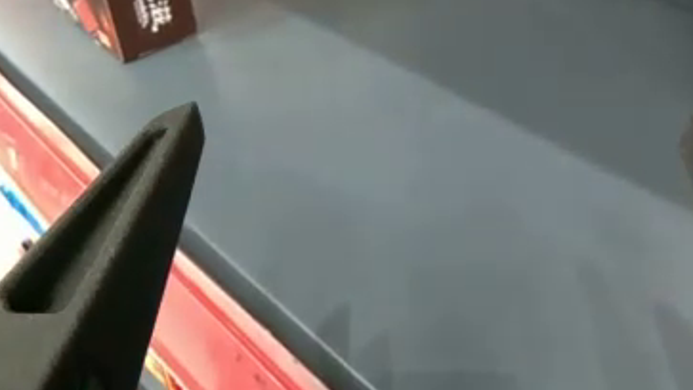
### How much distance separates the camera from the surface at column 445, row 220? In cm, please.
25.7 cm.

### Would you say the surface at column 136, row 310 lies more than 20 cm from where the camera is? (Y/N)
N.

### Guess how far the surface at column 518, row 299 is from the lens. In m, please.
0.229 m.

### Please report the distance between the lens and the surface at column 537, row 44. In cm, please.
34.4 cm.

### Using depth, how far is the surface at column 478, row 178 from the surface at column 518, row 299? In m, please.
0.063 m.

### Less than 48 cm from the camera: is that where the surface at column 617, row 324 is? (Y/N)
Y.

